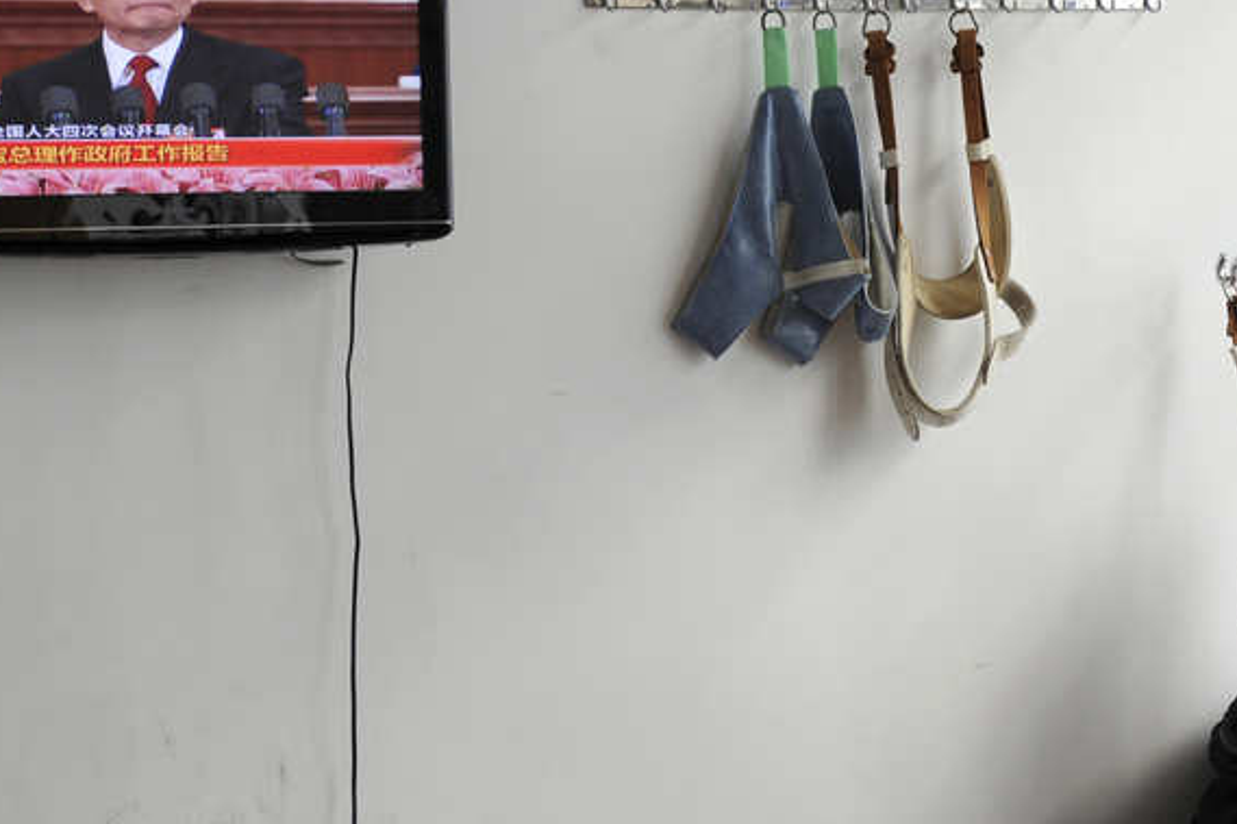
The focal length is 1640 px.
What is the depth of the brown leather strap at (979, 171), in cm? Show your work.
Edge pixels: (962, 26), (1001, 288)
Actual span ≈ 37.4 cm
Span in pixels = √((1001 − 962)² + (288 − 26)²) = 265 px
Depth = focal length × actual span ÷ span in pixels = 1640 × 37.4 ÷ 265 = 231.5 cm
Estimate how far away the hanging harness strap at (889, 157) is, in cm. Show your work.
Edge pixels: (886, 28), (894, 250)
Actual span ≈ 31.0 cm
Span in pixels = √((894 − 886)² + (250 − 28)²) = 222 px
Depth = focal length × actual span ÷ span in pixels = 1640 × 31.0 ÷ 222 = 229.0 cm
